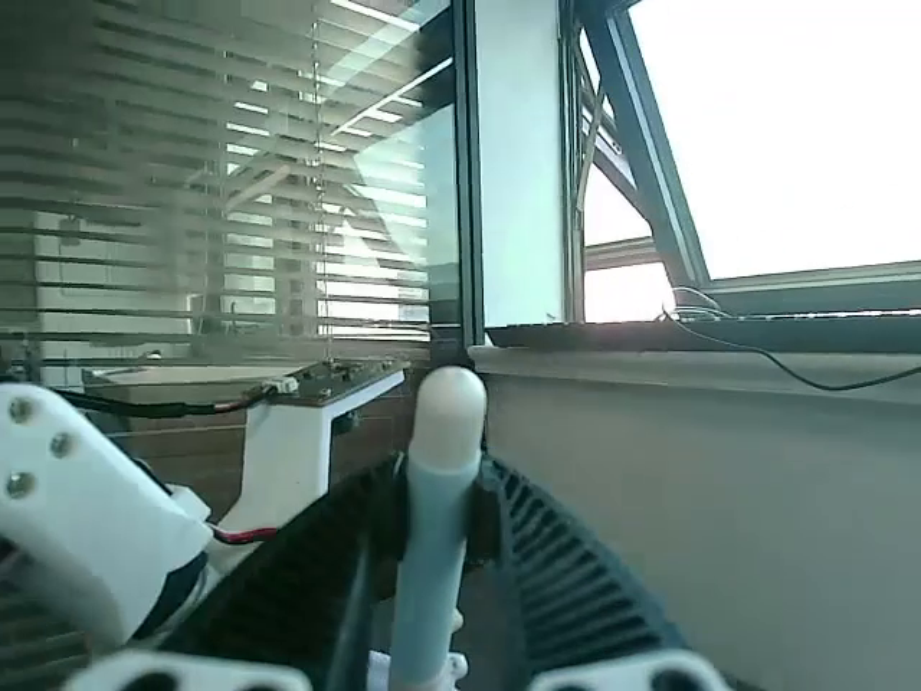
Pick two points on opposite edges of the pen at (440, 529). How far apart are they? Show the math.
True span: about 1.2 cm
Opposite edges: (408, 527), (468, 532)
Span in pixels = sqrt((468 - 408)^2 + (532 - 527)^2) = 60 px
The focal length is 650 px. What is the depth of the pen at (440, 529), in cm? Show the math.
Distance = focal length * true span / span in pixels = 650 * 1.2 / 60 = 13.0 cm
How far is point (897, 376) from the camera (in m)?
0.401
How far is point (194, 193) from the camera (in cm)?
68.4
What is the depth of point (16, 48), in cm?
59.0
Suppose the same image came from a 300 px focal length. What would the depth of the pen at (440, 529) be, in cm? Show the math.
Distance = focal length * true span / span in pixels = 300 * 1.2 / 60 = 6.0 cm
